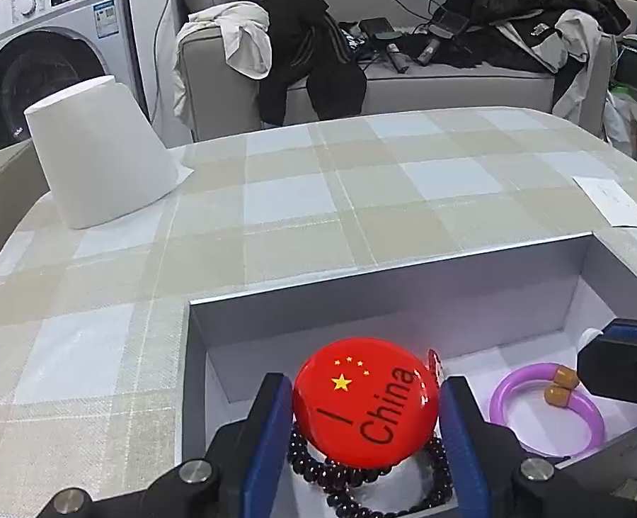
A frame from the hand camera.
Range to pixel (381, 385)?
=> 0.120m
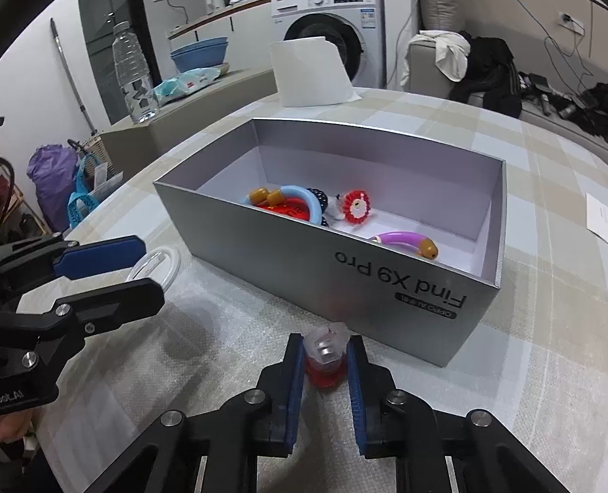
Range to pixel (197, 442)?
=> 0.060m
